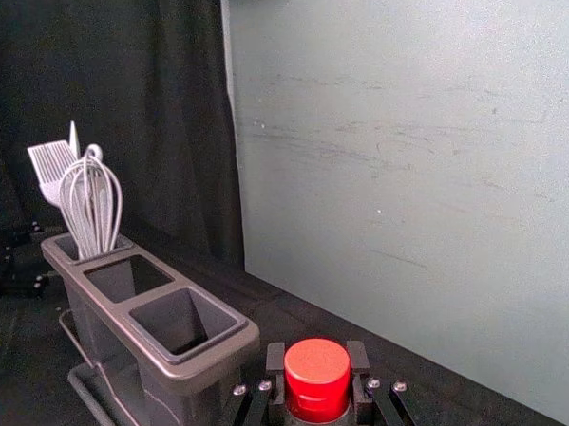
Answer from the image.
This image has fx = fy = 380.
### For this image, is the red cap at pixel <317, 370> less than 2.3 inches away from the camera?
No

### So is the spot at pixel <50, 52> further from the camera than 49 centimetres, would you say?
Yes

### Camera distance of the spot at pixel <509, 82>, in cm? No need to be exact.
Roughly 54 centimetres

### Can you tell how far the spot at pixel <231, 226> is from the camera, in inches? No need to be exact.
Roughly 39 inches

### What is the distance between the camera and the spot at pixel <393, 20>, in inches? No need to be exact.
Roughly 25 inches

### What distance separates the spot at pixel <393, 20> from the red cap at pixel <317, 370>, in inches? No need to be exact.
Roughly 25 inches

